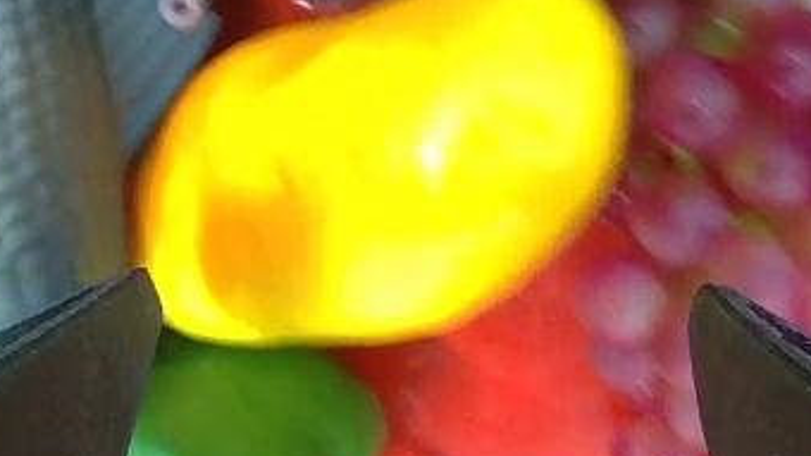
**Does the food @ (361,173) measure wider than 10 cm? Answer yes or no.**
no

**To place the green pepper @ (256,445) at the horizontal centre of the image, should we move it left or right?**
right

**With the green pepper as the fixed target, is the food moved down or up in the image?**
down

